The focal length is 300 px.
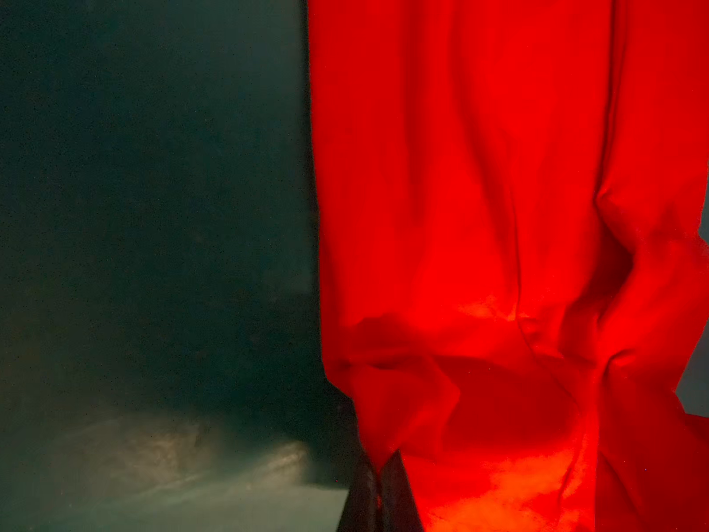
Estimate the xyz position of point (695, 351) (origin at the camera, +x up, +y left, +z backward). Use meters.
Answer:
(-0.058, -0.248, -0.195)

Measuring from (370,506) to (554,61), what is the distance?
188 mm

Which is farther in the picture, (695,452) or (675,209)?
(675,209)

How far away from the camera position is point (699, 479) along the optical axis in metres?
0.14

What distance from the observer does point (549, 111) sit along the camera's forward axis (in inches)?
5.61

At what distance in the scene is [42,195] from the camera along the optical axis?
0.10 meters

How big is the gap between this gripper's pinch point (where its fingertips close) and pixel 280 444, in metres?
0.05

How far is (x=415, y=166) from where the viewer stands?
122mm

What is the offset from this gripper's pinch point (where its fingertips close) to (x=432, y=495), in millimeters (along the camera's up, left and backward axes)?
(-31, -24, -20)

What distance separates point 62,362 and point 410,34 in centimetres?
16.3

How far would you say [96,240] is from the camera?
104 millimetres

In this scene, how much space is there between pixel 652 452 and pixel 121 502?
24.9cm

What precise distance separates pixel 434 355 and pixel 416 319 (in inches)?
0.73

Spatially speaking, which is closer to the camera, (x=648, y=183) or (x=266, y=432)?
(x=266, y=432)

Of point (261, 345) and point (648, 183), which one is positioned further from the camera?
point (648, 183)

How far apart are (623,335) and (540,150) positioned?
0.11m

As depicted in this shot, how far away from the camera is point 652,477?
0.14 metres

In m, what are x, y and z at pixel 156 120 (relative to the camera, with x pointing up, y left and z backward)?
(0.045, 0.066, -0.106)

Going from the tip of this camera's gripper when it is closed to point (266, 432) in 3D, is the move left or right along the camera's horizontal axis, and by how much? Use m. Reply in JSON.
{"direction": "left", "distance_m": 0.041}

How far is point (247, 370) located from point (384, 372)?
5.3 centimetres

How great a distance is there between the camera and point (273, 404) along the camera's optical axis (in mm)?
121

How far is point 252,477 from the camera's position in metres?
0.12

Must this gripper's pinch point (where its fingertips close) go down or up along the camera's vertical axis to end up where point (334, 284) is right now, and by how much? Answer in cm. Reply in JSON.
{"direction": "up", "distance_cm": 4.6}

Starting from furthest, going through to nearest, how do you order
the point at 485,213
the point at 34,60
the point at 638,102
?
1. the point at 638,102
2. the point at 485,213
3. the point at 34,60

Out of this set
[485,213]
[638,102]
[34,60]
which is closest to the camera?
[34,60]

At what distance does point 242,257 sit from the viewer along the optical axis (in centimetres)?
11.5

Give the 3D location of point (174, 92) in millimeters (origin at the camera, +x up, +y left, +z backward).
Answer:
(55, 60, -107)
